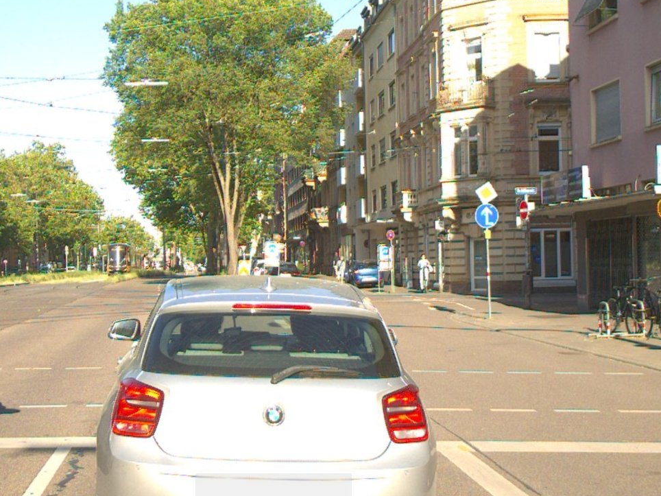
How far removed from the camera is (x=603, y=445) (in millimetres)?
9643

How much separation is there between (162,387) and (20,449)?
4.11 m

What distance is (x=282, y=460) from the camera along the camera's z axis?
5058 mm

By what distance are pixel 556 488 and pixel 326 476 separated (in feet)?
10.6

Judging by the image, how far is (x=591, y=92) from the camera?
3299cm

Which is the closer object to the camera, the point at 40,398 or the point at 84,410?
the point at 84,410

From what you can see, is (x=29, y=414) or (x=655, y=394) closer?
(x=29, y=414)

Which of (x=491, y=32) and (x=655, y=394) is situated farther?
(x=491, y=32)

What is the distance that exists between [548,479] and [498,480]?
42cm

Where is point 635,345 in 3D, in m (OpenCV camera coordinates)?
(5.37, 1.64, 20.05)

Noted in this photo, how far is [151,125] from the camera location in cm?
6054

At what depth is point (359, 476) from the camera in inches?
198

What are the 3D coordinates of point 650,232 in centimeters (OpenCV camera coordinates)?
(817, -37, 2919)

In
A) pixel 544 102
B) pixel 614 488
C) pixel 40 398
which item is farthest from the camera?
pixel 544 102

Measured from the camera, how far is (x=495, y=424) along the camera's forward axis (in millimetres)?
10695

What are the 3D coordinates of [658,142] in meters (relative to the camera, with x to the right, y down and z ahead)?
(8.17, -2.51, 28.46)

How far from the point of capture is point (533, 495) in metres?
7.57

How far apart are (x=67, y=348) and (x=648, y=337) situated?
11.0 metres

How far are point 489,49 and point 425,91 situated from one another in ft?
26.2

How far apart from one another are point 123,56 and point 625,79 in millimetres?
39150

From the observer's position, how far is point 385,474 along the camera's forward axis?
200 inches

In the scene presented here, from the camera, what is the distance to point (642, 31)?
29201 millimetres

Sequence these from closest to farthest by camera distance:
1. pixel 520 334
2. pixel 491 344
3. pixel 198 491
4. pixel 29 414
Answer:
1. pixel 198 491
2. pixel 29 414
3. pixel 491 344
4. pixel 520 334
